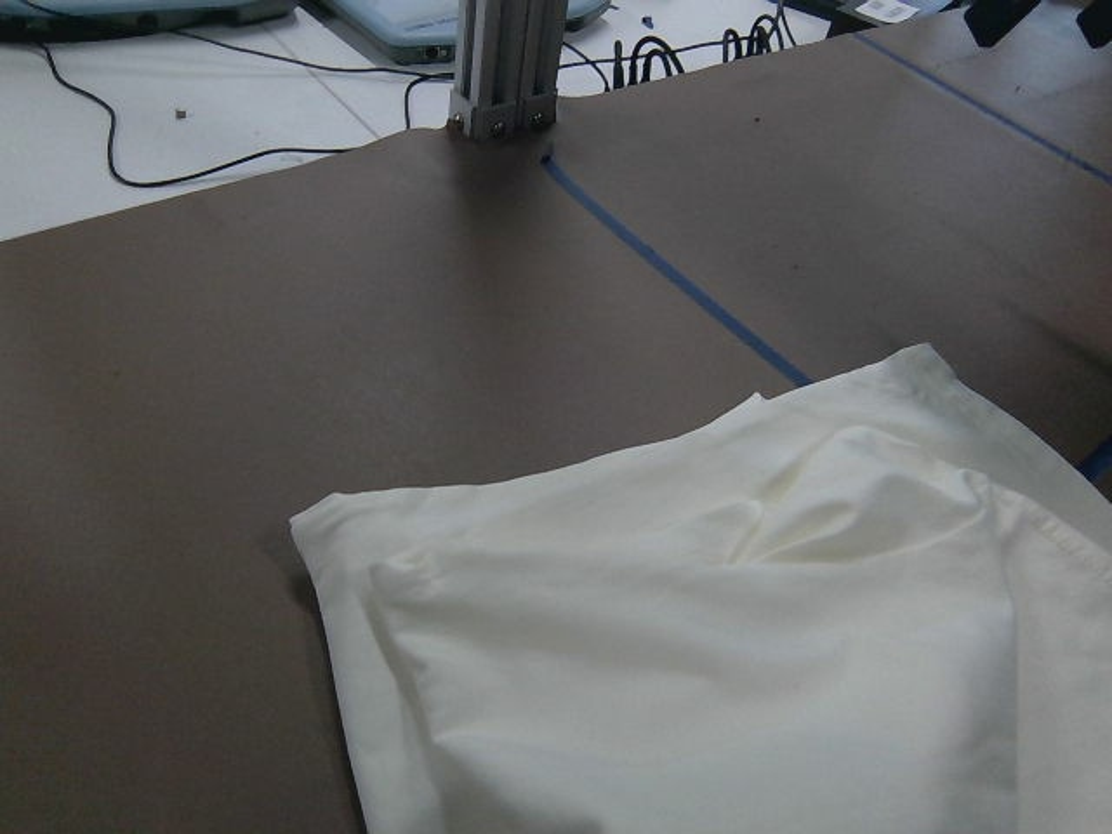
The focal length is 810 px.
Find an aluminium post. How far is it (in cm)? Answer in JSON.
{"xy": [506, 72], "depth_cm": 49.1}
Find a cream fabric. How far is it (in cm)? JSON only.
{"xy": [730, 661], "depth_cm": 29.4}
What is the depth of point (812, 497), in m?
0.347
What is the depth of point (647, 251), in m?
0.471
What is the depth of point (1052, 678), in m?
0.311
